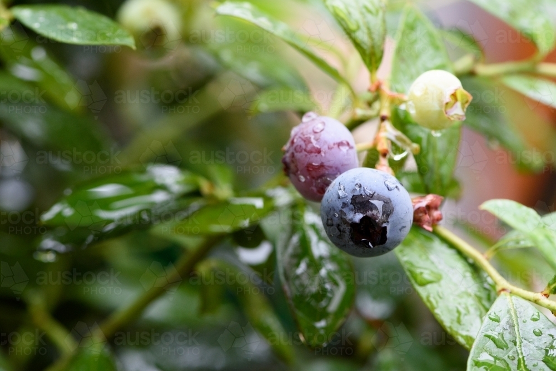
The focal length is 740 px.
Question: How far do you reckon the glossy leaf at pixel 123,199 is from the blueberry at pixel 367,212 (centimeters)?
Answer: 5.6 cm

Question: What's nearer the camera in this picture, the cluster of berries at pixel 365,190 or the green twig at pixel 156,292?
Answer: The cluster of berries

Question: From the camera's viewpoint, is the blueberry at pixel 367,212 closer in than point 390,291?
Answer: Yes

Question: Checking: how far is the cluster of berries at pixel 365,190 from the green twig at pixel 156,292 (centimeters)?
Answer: 6.7 cm

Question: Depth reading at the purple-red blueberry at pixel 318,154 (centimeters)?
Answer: 12.1 cm

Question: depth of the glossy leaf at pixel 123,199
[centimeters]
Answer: 14.8 cm

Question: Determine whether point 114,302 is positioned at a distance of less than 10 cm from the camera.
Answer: No

